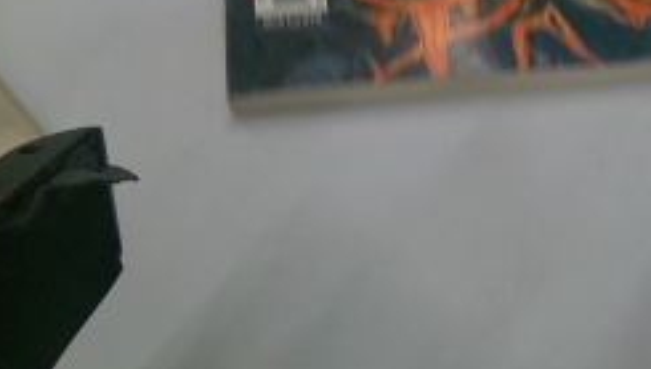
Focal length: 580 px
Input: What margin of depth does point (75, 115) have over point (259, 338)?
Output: 0.023m
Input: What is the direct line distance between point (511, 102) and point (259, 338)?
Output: 0.090m
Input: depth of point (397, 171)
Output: 0.148m
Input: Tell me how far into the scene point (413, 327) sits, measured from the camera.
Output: 0.133m
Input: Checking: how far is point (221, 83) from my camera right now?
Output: 0.159m
